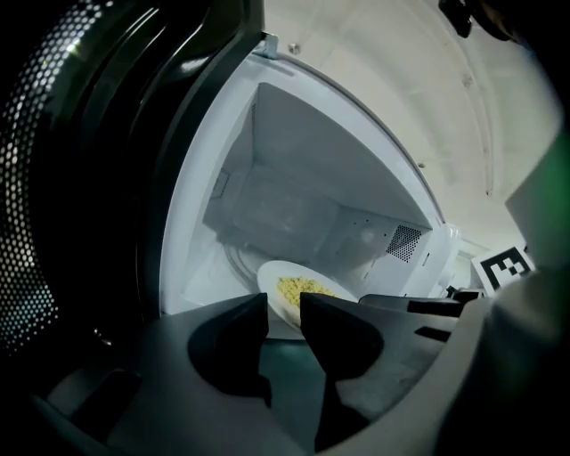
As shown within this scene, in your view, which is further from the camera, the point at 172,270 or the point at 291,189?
the point at 291,189

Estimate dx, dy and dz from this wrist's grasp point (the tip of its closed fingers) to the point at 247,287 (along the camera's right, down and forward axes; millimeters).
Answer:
(-53, 18, 42)

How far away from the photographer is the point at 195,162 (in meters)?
0.065

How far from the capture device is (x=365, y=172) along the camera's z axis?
0.127m

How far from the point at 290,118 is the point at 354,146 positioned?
0.185 feet

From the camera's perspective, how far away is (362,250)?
26.6cm

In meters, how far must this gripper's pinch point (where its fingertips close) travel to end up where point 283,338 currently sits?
0.082

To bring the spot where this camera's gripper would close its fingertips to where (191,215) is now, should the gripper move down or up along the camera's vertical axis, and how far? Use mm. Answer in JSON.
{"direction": "up", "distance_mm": 62}

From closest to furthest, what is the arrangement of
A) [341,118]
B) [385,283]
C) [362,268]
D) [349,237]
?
[341,118] < [385,283] < [362,268] < [349,237]

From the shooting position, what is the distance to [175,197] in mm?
64

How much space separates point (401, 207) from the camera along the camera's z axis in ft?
0.521

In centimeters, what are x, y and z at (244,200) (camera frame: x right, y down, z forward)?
(-10.2, -7.1, 33.4)

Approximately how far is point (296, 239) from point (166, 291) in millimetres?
338

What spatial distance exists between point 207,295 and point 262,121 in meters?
0.175

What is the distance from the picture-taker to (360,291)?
231mm

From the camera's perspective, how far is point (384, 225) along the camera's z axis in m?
0.234

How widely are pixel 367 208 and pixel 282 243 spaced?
0.238 meters

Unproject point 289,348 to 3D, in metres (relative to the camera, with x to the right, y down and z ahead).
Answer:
(0.007, 0.147, 0.132)

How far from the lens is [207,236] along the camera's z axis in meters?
0.182

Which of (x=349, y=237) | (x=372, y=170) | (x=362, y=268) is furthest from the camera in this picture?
(x=349, y=237)

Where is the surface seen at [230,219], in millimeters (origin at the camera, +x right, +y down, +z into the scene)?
(-133, -22, 319)

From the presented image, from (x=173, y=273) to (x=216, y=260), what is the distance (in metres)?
0.088

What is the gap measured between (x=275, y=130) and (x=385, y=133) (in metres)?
0.104

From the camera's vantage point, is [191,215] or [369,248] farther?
[369,248]

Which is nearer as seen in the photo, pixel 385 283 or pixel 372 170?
pixel 372 170

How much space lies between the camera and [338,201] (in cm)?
36.3

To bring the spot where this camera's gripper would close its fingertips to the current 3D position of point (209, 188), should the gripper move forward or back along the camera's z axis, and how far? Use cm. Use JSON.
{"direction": "back", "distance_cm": 2.3}
